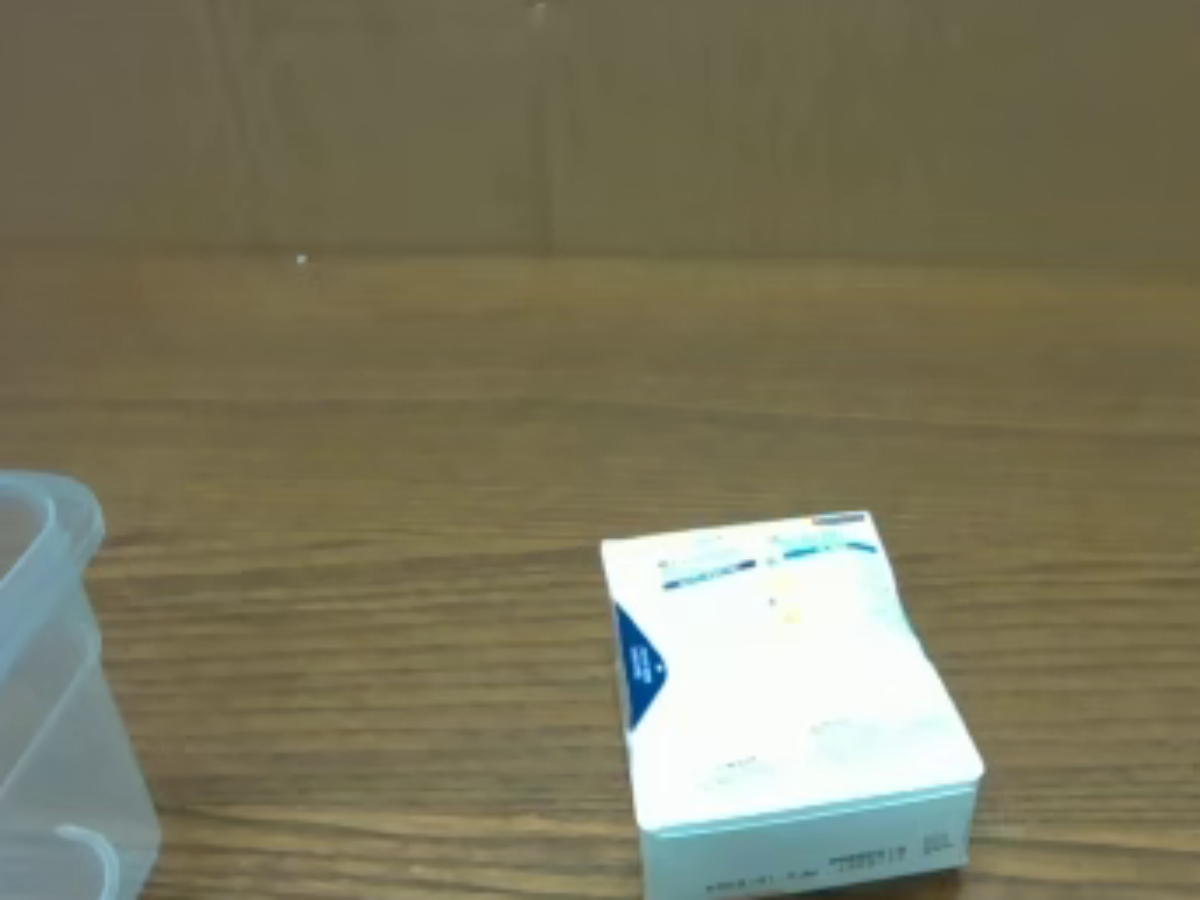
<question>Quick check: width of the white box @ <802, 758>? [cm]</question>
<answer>7.7 centimeters, roughly.</answer>
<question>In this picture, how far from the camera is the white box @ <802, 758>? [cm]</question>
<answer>26.1 centimeters, roughly.</answer>
